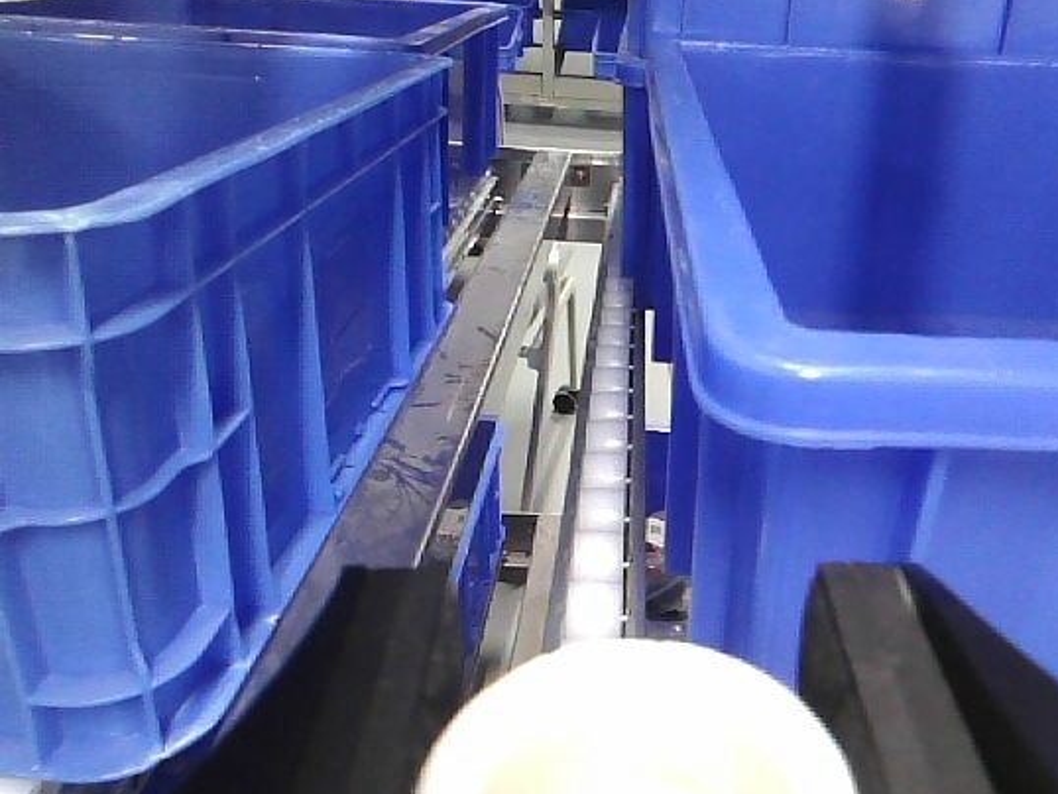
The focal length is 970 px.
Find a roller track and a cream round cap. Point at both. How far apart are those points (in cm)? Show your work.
Roller track: at (608, 441), depth ≈ 49.4 cm
Cream round cap: at (642, 767), depth ≈ 8.7 cm
Difference across the image ≈ 1.1 cm
Depth difference = 49.4 − 8.7 = 40.7 cm
Distance = √(difference across the image² + depth difference²) = √(1.1² + 40.7²) = 40.7 cm
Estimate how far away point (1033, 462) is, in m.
0.182
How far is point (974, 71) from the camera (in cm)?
58.4
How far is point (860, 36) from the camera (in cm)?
60.4
